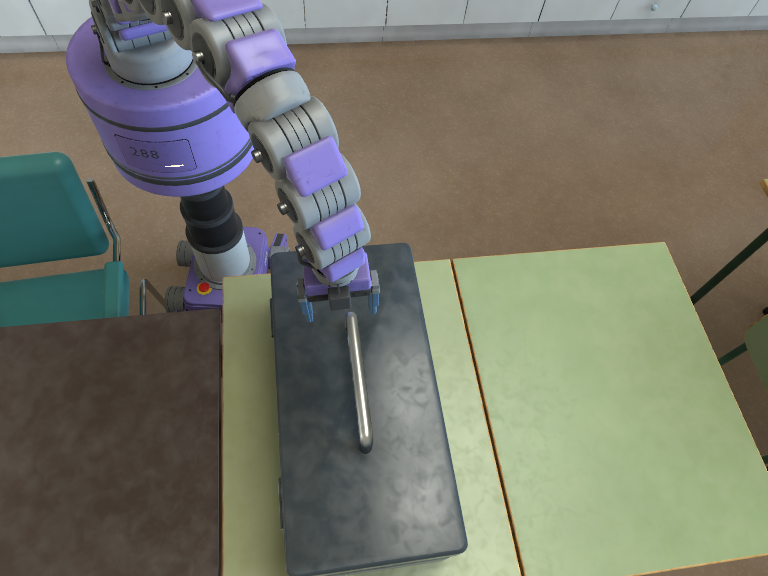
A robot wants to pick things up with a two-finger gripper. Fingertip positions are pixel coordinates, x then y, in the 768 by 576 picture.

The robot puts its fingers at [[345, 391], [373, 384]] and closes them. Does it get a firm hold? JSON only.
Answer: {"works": true}

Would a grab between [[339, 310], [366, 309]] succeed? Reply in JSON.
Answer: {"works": false, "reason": "misses"}

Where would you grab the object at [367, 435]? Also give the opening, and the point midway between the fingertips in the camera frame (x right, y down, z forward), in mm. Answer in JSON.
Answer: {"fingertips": [[346, 381], [370, 378]], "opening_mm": 44, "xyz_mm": [-47, 169, 1050]}

